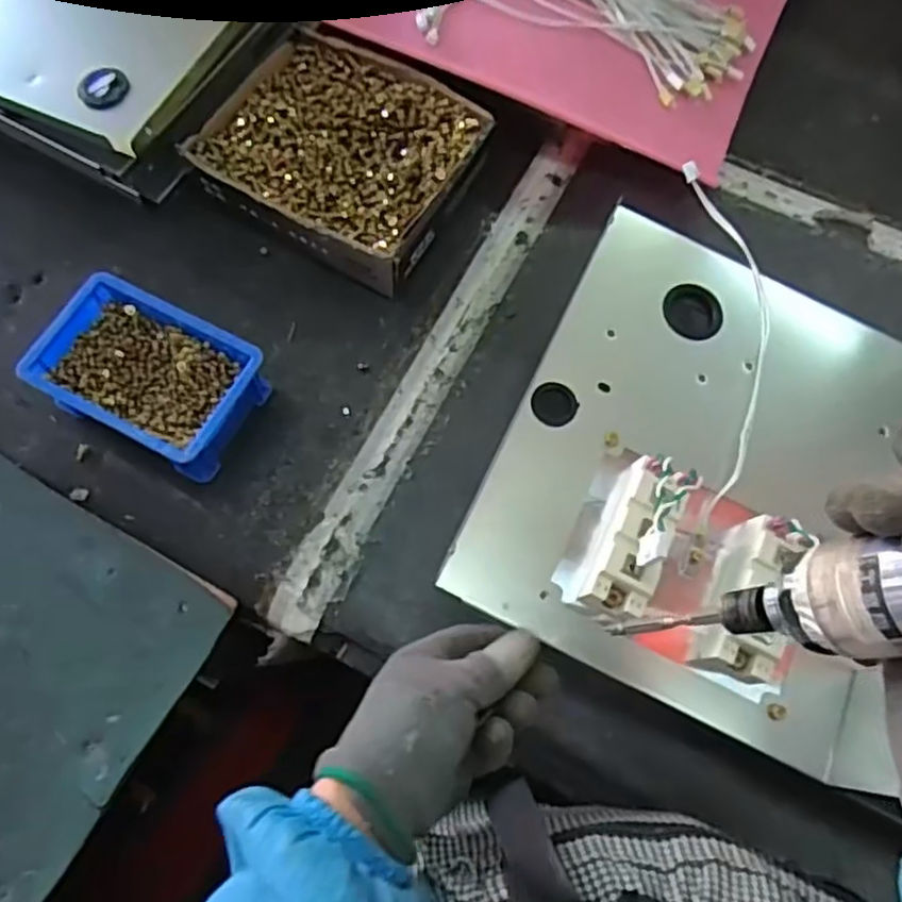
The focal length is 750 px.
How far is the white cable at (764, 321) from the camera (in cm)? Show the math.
Edges: (692, 159), (708, 521)
Physical size ≈ 25.5 cm
Apparent size = √((708 - 692)² + (521 - 159)²) = 362 px
Depth = focal length × physical size / apparent size = 750 × 25.5 / 362 = 52.8 cm
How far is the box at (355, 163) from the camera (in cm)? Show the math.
Edges: (219, 106), (434, 236)
Physical size ≈ 21.1 cm
Apparent size = √((434 - 219)² + (236 - 106)²) = 251 px
Depth = focal length × physical size / apparent size = 750 × 21.1 / 251 = 63.0 cm
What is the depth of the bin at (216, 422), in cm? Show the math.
Edges: (52, 320), (242, 423)
Physical size ≈ 15.9 cm
Apparent size = √((242 - 52)² + (423 - 320)²) = 216 px
Depth = focal length × physical size / apparent size = 750 × 15.9 / 216 = 55.2 cm
